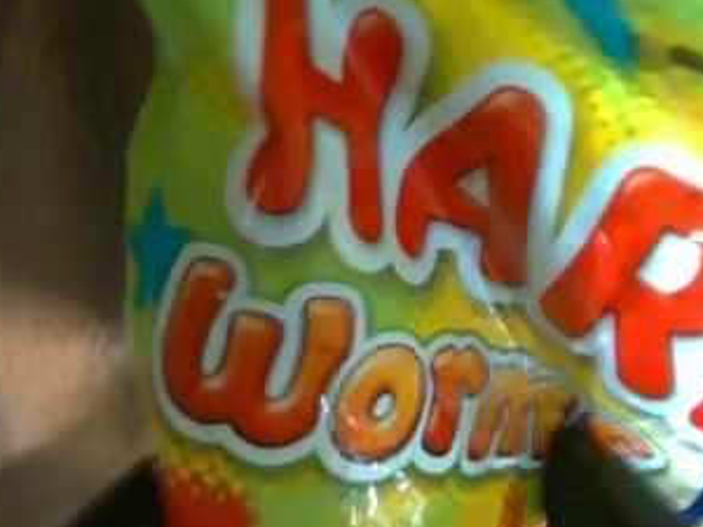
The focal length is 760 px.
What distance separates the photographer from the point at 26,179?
0.099 m

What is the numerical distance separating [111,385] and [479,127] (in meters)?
0.079

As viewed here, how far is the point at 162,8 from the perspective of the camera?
66 mm

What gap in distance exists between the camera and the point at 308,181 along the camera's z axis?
6.6 cm

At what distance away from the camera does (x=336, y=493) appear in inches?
2.84

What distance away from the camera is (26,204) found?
0.334ft

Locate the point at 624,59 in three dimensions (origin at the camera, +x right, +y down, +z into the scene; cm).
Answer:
(2.4, -1.8, 6.5)

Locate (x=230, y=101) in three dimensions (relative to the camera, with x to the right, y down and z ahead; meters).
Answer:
(-0.010, -0.014, 0.065)

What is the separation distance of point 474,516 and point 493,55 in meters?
0.044

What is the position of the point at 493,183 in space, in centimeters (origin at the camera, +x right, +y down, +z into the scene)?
(1.3, -0.7, 6.7)

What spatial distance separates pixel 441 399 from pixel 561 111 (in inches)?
1.12

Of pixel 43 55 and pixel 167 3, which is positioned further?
pixel 43 55

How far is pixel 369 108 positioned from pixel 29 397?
88 mm

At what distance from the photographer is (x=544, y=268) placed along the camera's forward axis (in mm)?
70

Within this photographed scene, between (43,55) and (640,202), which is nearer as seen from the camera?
(640,202)

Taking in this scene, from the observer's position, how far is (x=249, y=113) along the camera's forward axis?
0.213 feet

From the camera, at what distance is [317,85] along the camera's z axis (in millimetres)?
64

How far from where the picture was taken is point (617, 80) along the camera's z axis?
64 millimetres

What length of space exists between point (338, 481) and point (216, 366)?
0.016 meters

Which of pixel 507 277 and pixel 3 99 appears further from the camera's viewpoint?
pixel 3 99
